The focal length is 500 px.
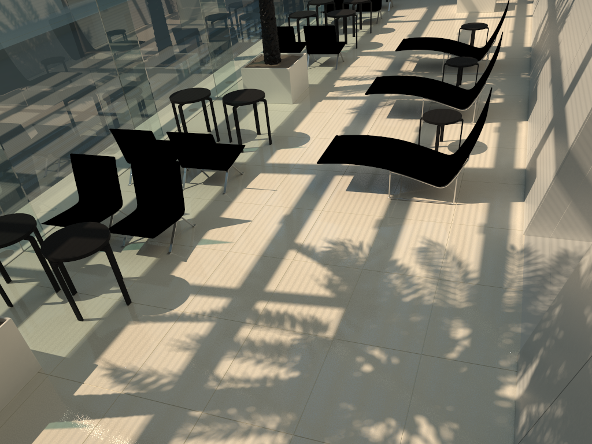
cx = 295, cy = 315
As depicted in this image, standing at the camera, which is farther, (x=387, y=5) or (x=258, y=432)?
(x=387, y=5)

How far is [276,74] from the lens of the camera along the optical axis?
31.0ft

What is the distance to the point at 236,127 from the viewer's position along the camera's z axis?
7958 mm

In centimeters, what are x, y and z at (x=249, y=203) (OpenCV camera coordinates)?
(-64, -154, 691)

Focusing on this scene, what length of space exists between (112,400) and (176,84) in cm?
668

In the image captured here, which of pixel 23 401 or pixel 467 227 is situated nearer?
pixel 23 401

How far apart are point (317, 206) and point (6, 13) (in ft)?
13.8

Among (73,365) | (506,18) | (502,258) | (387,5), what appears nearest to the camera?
(73,365)

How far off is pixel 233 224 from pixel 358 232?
1.63 metres

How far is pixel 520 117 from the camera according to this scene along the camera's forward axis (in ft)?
27.2

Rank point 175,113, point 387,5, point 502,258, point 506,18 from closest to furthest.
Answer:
point 502,258 → point 175,113 → point 506,18 → point 387,5

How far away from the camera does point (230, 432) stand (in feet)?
13.4

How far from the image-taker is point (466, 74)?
10147 mm

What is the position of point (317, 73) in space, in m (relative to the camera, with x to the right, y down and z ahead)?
(0.48, -5.31, 11.05)

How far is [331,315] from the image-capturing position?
503 centimetres

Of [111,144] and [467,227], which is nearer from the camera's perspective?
[467,227]

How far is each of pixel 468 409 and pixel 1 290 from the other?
4.90m

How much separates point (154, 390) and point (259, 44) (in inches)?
399

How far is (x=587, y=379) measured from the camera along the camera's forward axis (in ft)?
9.59

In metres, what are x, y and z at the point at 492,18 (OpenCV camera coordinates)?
(5.19, -7.87, 13.33)

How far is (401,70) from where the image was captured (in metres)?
10.7

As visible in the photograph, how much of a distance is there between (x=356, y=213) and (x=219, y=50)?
5490mm

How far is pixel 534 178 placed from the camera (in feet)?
20.3
